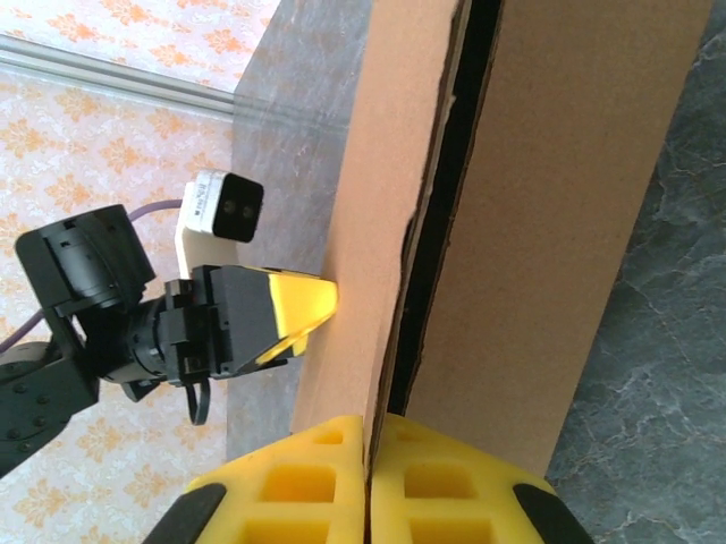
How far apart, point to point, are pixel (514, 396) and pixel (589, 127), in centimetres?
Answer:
6.9 centimetres
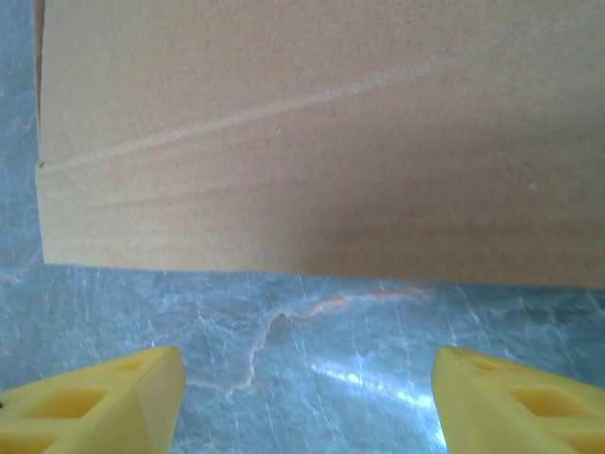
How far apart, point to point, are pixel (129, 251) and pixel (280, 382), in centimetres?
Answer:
9.1 centimetres
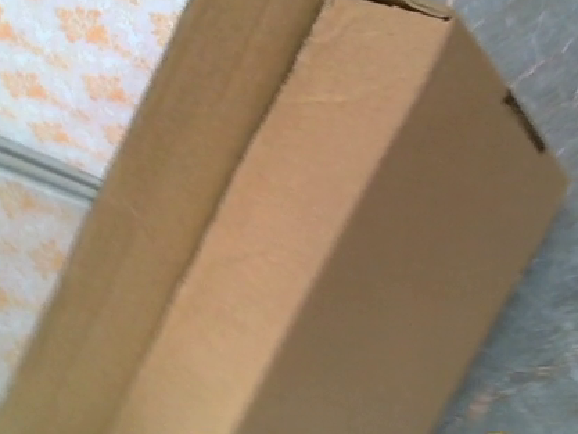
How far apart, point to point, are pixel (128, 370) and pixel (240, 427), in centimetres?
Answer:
4.9 centimetres
